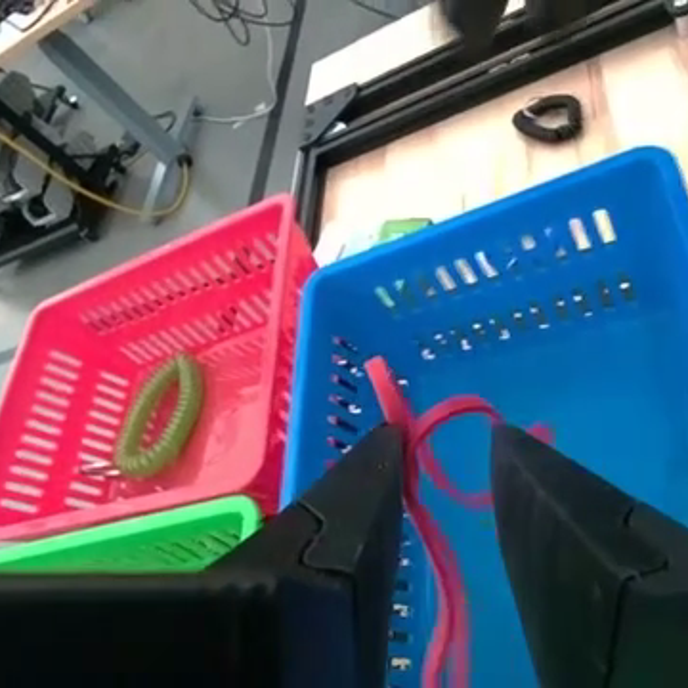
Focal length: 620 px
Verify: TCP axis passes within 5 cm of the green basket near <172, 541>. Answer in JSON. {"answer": false}
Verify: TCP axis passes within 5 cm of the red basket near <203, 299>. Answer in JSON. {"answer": false}
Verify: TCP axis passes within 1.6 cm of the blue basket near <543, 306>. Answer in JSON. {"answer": false}
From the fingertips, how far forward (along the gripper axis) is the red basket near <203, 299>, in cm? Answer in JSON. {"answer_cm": 16.7}
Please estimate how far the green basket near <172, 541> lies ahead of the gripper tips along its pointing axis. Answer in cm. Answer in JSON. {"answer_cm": 6.0}
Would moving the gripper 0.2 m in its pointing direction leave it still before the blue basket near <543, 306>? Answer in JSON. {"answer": false}
